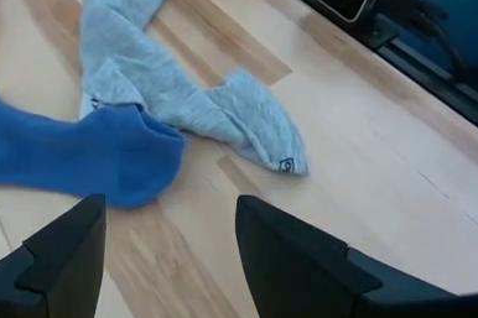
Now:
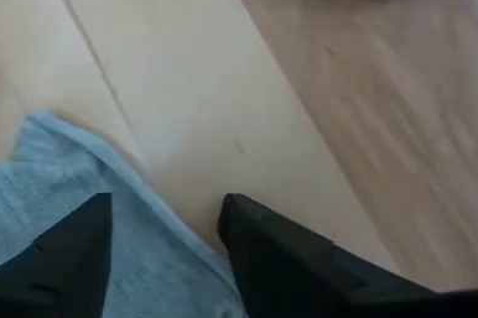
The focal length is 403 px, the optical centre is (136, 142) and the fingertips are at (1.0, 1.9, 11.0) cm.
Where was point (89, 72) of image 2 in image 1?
[4, 249]
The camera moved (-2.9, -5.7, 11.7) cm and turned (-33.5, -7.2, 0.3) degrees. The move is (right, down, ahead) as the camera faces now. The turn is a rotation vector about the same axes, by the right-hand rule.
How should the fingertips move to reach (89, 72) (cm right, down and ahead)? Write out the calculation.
Same point in image 1: (4, 249)
Lens distortion: small
Corrected for the turn = (4, 249) rotated by (33.5, 7.2, -0.3) degrees = (57, 7)
Shift in y = 7 - 72 = -65 px
Pixels from centre = 7 - 142 = -135 px
Depth = (focal length · move down - pixels from centre · move ahead) / shift = (403 · (-5.7) - (-135) · 11.7) / (-65) = (-2297.1 - (-1579.5)) / (-65) = -717.6 / (-65) = 11.0 cm
Right of the camera = (x - centre x) · depth / focal length = (89 - 136) · 11.0 / 403 = -1.3 cm
Down from the camera = (y - centre y) · depth / focal length = (72 - 142) · 11.0 / 403 = -1.9 cm
Offset = (right, down, depth) - fingertips = (-1.3, -1.9, 11.0) - (1.0, 1.9, 11.0) = (-2.3, -3.8, 0.0) cm
If I closed now, would that point be between the fingertips? no
